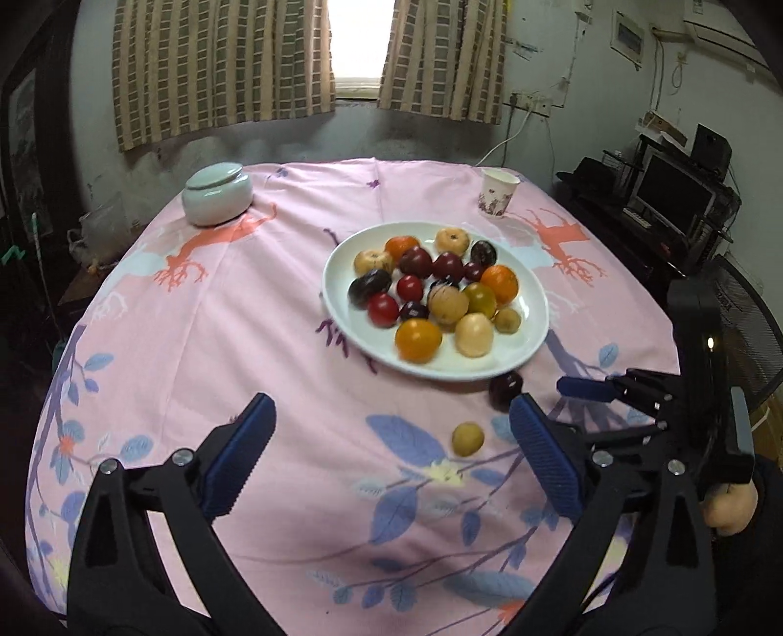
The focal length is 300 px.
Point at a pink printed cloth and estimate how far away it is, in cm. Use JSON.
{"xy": [245, 318], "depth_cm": 30.2}
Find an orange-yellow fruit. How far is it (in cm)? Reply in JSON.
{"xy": [417, 339], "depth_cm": 25.9}
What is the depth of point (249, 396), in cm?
23.8
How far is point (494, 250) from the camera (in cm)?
36.1
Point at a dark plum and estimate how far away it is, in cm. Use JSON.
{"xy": [504, 390], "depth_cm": 23.9}
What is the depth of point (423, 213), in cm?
50.5
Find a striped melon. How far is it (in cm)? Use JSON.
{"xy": [448, 304], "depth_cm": 27.8}
